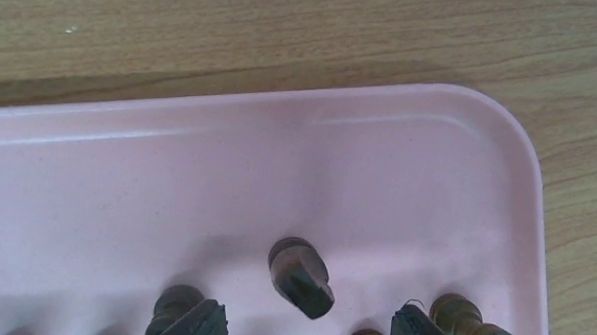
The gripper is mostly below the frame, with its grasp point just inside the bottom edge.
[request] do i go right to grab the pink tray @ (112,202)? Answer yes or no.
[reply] No
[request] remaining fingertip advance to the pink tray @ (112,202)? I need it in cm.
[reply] 4.1 cm from the fingertips.
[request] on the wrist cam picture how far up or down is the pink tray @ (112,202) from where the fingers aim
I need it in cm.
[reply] Target offset 1.0 cm up.
